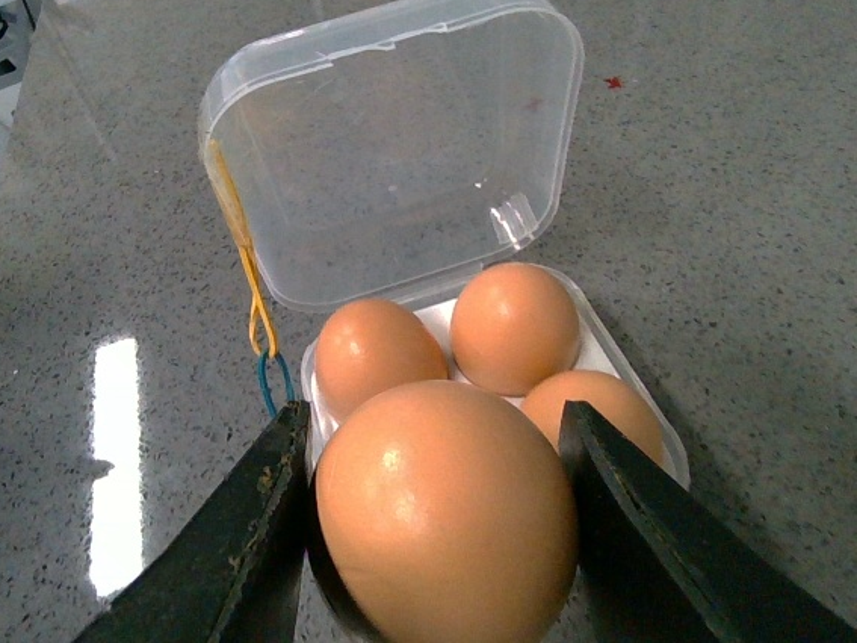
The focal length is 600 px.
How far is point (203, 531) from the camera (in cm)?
7.0
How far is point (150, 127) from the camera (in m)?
0.395
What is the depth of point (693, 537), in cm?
6.8
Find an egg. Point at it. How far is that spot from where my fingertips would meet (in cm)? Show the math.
Where the fingertips would meet: pixel (421, 422), depth ≈ 10.0 cm
Egg: pixel (445, 503), depth ≈ 7.7 cm
Forward = object depth − fingertip depth = 7.7 − 10.0 = -2.3 cm
Right of the fingertips ≈ 0.1 cm
Down from the fingertips ≈ 0.5 cm
Distance = √(forward² + right² + down²) = √((-2.3)² + 0.1² + 0.5²) = 2.4 cm
